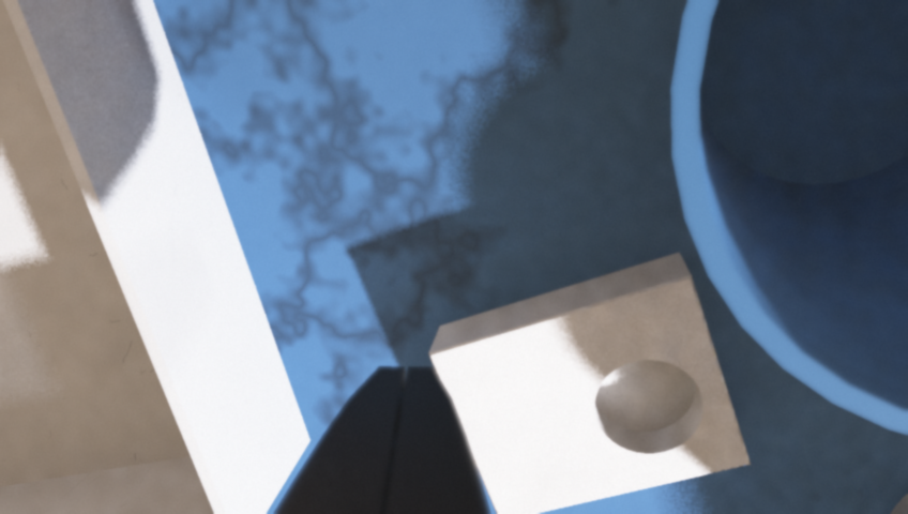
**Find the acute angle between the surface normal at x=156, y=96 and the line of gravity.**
around 90°

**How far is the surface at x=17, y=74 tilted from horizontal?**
around 0°

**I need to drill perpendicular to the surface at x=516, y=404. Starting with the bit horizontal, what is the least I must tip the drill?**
around 90°

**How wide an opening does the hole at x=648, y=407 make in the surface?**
around 2.5 cm

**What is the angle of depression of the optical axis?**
around 70°

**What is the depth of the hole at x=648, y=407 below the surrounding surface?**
around 1.0 cm

